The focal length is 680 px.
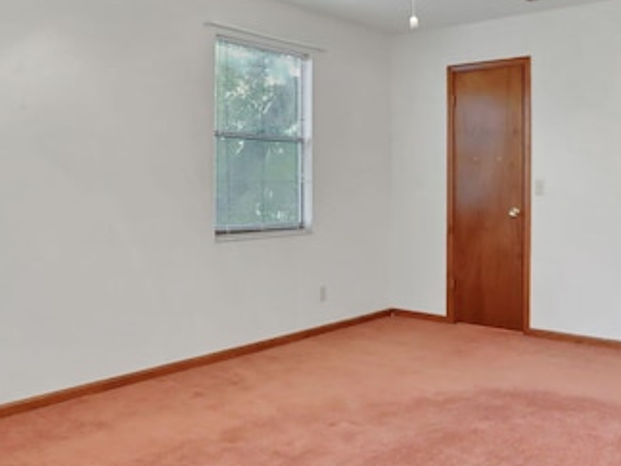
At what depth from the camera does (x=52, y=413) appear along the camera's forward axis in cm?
363

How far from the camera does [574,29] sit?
4.71 metres

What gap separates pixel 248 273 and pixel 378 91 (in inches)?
80.6

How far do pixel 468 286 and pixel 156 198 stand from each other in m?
2.66

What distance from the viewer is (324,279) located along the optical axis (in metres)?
5.35

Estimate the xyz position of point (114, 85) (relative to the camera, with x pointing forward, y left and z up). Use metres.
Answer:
(3.96, 1.11, 0.85)

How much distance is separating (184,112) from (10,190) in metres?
1.17

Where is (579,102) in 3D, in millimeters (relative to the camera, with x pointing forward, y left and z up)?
(4743, -1981, 956)

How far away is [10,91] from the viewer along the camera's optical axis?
3.53 m

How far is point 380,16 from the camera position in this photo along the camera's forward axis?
5095 millimetres

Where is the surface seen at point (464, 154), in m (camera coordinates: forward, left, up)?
(5.45, -1.28, 0.65)

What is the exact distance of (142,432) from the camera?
130 inches

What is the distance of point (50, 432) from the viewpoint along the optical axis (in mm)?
3351

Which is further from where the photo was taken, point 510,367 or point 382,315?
point 382,315

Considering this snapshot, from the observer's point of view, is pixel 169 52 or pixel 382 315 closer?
pixel 169 52

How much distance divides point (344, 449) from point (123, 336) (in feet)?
5.50

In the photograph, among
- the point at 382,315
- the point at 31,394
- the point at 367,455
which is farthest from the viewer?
the point at 382,315

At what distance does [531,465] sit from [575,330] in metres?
2.37

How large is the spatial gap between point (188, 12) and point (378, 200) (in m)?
2.32

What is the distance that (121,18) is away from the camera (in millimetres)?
3964

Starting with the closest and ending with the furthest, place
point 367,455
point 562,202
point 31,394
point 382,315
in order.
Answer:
point 367,455
point 31,394
point 562,202
point 382,315

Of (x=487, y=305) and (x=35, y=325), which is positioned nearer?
(x=35, y=325)

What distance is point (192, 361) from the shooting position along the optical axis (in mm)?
4419
